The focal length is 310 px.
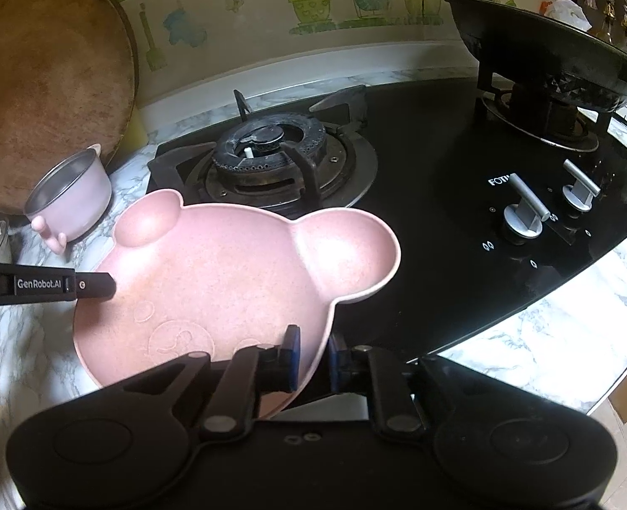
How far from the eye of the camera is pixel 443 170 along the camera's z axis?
28.3 cm

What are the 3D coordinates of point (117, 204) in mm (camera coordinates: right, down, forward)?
(-254, -67, 344)

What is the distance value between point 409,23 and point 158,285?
1.986ft

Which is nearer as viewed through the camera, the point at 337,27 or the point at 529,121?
the point at 529,121

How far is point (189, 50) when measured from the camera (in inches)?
15.82

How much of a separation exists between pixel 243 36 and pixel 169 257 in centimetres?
41.6

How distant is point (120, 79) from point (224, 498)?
1.470 feet

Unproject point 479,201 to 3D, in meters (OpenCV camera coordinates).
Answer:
(0.148, -0.048, 0.248)

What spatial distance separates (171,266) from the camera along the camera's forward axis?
0.688 feet

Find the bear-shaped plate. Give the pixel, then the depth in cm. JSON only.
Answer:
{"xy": [219, 286], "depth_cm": 19.9}

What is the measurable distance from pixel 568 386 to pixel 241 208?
25.5cm

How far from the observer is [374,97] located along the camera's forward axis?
0.416 meters

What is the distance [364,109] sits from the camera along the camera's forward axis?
31.3 cm

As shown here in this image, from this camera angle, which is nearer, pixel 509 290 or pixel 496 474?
pixel 496 474

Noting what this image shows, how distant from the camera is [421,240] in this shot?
0.749 ft

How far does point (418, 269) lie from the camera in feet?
0.693

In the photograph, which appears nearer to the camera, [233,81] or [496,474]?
[496,474]

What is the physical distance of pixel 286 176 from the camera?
261 millimetres
